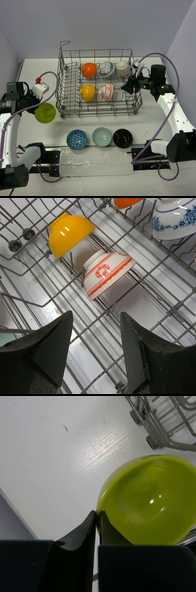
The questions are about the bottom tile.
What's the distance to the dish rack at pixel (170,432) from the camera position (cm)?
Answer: about 27.4 centimeters
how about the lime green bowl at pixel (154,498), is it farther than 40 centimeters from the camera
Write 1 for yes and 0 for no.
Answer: 0
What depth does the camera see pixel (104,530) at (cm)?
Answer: about 9.6 centimeters
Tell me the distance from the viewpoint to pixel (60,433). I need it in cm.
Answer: about 33.0 centimeters
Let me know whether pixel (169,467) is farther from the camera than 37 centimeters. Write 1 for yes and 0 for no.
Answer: 0
